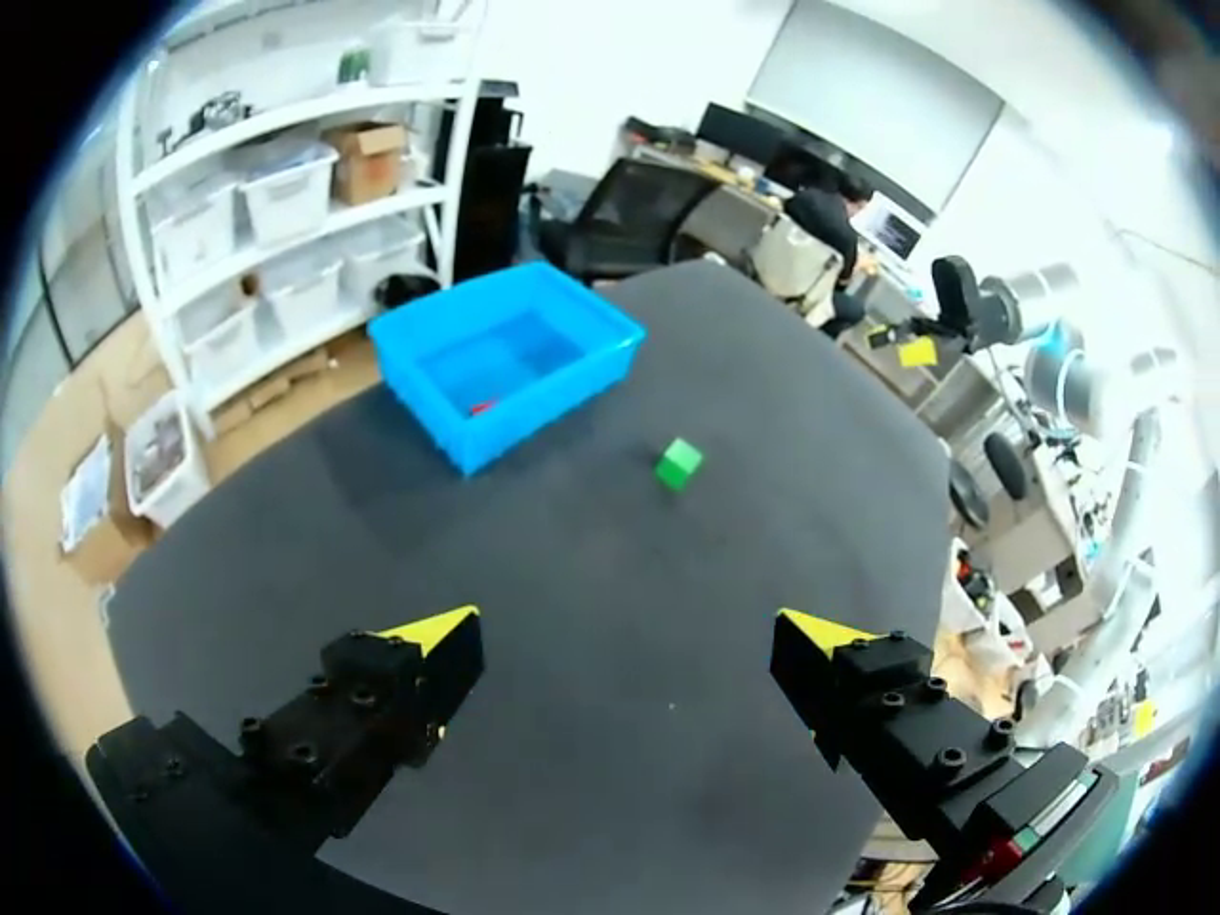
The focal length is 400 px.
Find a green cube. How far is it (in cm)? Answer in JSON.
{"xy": [679, 462], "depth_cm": 36.8}
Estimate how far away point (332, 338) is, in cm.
124.3
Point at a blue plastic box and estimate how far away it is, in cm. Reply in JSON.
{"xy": [488, 357], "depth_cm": 40.8}
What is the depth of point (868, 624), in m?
0.36
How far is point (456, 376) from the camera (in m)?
0.38
